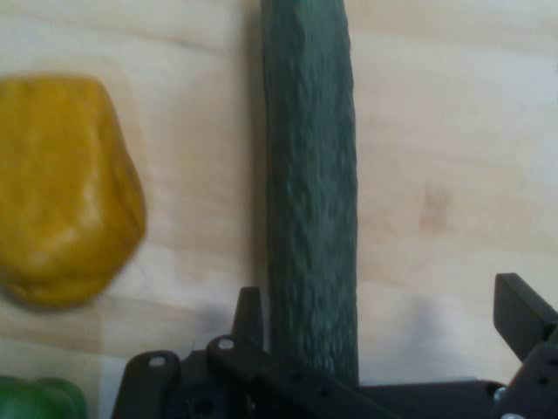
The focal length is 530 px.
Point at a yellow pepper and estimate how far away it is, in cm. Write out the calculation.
Location: (65, 187)
Opposite edges: (73, 75), (73, 306)
Apparent size = 306 - 75 = 231 px
True size ~ 8.9 cm
Depth = focal length * true size / apparent size = 530 * 8.9 / 231 = 20.4 cm
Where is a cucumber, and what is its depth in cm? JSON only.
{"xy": [311, 201], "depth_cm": 19.7}
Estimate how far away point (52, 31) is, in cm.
25.2
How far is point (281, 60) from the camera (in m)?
0.211
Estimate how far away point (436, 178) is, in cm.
24.4
